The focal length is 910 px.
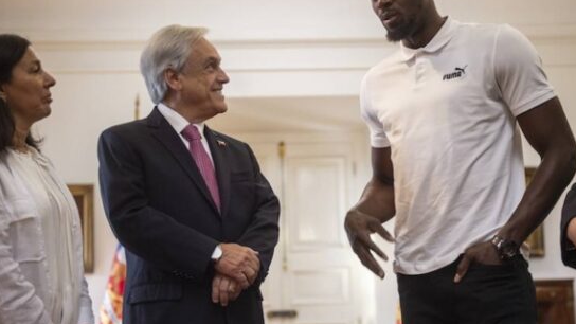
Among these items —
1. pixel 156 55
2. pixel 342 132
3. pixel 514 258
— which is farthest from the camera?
pixel 342 132

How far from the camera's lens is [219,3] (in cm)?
628

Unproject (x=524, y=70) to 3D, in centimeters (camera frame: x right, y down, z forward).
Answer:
(58, -22, 220)

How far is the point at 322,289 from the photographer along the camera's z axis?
7066 mm

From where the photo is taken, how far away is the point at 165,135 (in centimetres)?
245

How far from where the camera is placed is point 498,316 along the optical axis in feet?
6.84

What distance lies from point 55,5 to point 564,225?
4989 mm

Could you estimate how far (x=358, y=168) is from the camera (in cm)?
715

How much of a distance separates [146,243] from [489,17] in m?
4.55

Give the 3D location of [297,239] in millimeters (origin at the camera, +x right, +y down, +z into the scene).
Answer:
(71, 608, 7152)

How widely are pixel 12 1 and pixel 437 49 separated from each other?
4678 mm

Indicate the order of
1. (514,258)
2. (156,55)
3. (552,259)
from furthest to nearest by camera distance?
(552,259) > (156,55) > (514,258)

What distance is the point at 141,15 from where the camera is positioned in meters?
6.32

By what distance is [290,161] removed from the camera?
7243mm

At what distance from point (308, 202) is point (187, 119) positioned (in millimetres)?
4709

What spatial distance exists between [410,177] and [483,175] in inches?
7.6

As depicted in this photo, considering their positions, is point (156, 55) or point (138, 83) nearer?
point (156, 55)

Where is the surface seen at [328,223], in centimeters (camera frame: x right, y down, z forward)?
(32, 49, 716)

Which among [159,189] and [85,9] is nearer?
[159,189]

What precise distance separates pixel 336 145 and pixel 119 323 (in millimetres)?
2556

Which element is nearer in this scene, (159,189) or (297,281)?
(159,189)

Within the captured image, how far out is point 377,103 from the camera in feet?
8.02

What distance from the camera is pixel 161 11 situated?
6303mm
